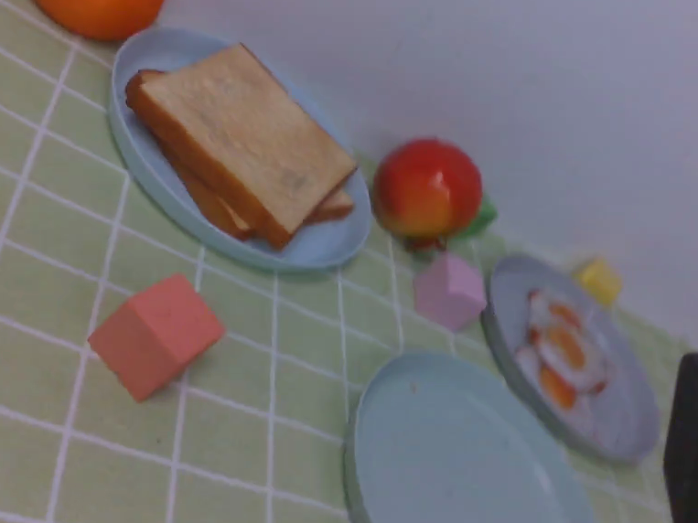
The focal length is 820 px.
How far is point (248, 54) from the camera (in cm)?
54.1
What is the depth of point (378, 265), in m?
0.56
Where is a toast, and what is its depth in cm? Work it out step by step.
Location: (220, 113)
Edges: (175, 70), (312, 212)
Size in pixels = √((312 - 175)² + (212 - 70)²) = 197 px
True size ≈ 11.2 cm
Distance = focal length · true size / size in pixels = 820 · 11.2 / 197 = 46.6 cm
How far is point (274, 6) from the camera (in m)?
0.56
